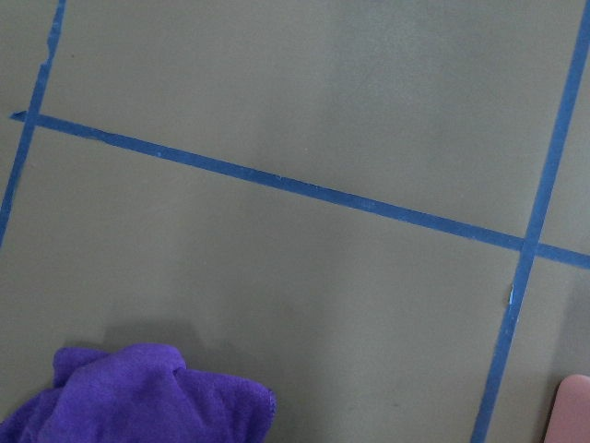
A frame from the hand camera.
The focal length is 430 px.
Prompt: is the camera less than 50 cm away from the spot at pixel [122, 292]
Response: Yes

Prompt: For this image, determine the depth of the spot at pixel [560, 81]. Roughly is fine.
Response: Depth: 31 cm.

Prompt: What's the 3D distance the spot at pixel [560, 81] to the spot at pixel [576, 161]? Roughly is fine.
Response: Around 6 cm, point to point.

Prompt: What's the z-distance of the spot at pixel [576, 161] from the camera? Roughly is fine.
Response: I'd estimate 31 cm.

Prompt: 16 cm: is the spot at pixel [432, 133] farther than that from the camera?
Response: Yes

Prompt: At what distance from the camera does the spot at pixel [256, 205] appear? Roughly is fine.
Response: I'd say 33 cm.

Prompt: Distance between the spot at pixel [542, 197] and the spot at pixel [29, 156] please
Roughly is fine.
Response: 40 cm

